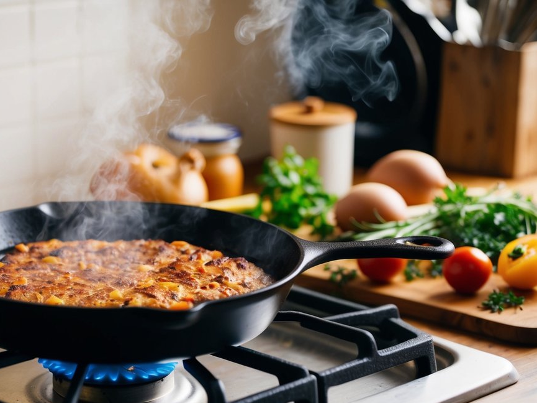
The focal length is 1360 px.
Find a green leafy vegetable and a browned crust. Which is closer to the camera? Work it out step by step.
Green leafy vegetable: pixel (293, 194), depth: about 130.9 cm
Browned crust: pixel (118, 273), depth: about 104.7 cm
Comparison: 104.7 < 130.9
Closer: browned crust
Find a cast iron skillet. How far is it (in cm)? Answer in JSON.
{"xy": [128, 322], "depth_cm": 90.1}
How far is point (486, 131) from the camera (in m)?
1.491
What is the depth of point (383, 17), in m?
1.488
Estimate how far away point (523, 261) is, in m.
1.148
